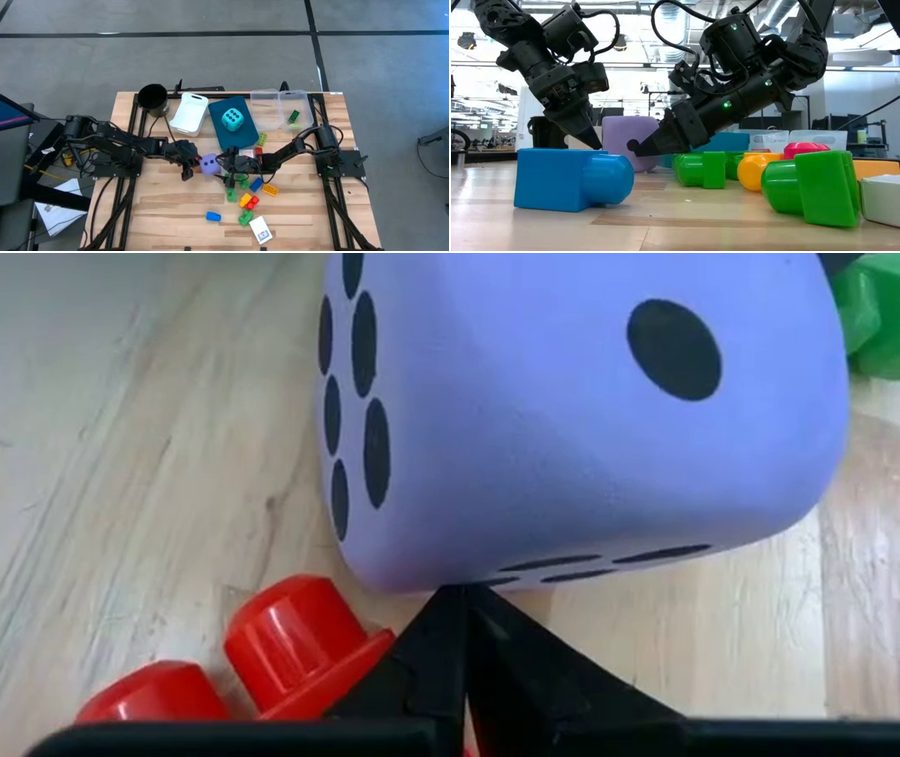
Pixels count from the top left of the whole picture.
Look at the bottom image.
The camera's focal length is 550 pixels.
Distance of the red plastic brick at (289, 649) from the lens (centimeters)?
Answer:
10.7 centimeters.
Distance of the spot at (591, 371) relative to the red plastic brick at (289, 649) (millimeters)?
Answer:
Somewhere around 76 millimeters.
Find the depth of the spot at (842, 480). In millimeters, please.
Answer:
Close to 195 millimeters.
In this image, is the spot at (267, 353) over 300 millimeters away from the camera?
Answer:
Nope
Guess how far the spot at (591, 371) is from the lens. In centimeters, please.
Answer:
That's 7.0 centimeters.
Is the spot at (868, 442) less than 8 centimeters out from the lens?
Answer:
Nope
